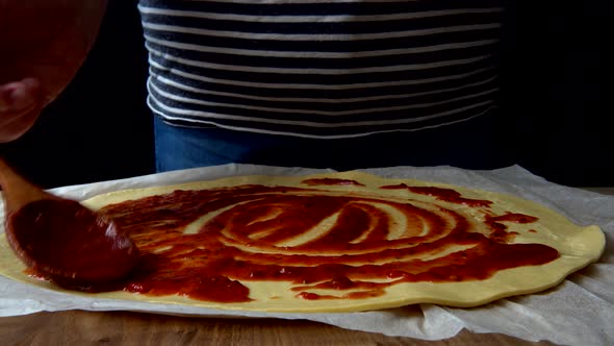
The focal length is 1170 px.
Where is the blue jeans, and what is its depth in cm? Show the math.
Location: (329, 153)
Edge pixels: (157, 150), (497, 147)
Span in pixels = sqrt((497 - 157)**2 + (150 - 147)**2) = 340 px
Real span ~ 36.0 cm
Depth = focal length * real span / span in pixels = 1170 * 36.0 / 340 = 123.9 cm
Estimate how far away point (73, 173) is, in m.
1.544
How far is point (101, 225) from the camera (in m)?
0.942
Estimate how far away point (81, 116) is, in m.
1.519
